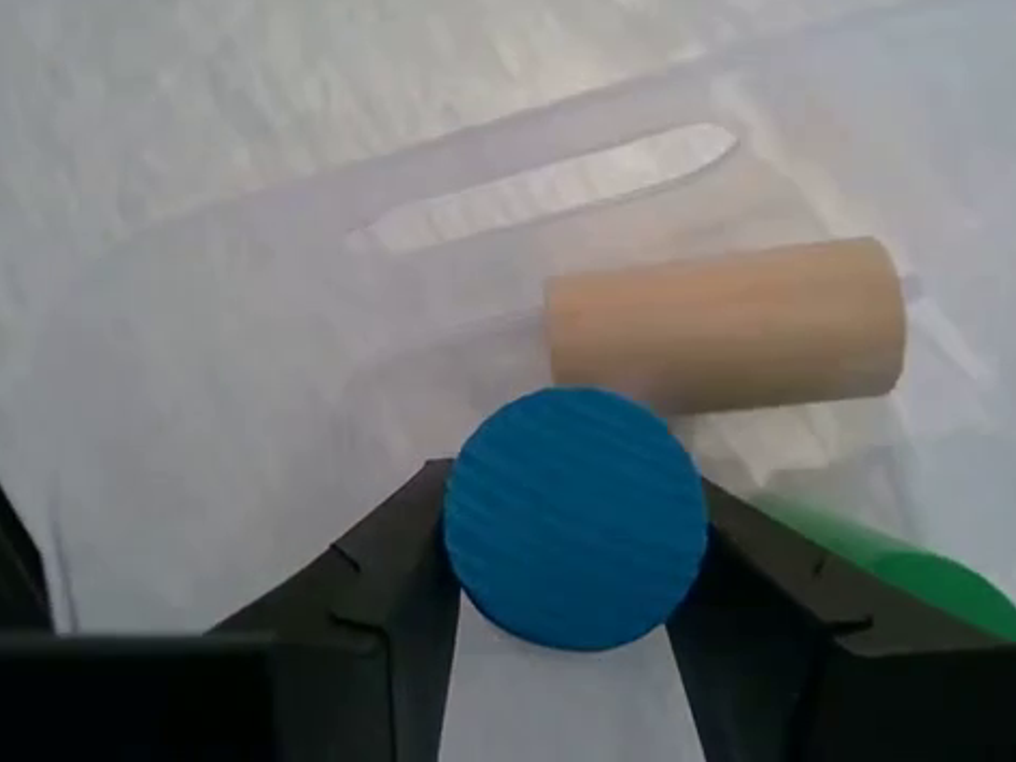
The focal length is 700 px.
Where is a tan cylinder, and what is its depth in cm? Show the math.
Pixel: (765, 328)
Endpoints: (551, 351), (902, 313)
Span in the image = √((902 - 551)² + (351 - 313)²) = 353 px
Physical span ≈ 6.1 cm
Distance = focal length · physical span / span in the image = 700 · 6.1 / 353 = 12.1 cm
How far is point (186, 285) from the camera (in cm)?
18.0
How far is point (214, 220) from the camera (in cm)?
17.9
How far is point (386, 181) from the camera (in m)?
0.171
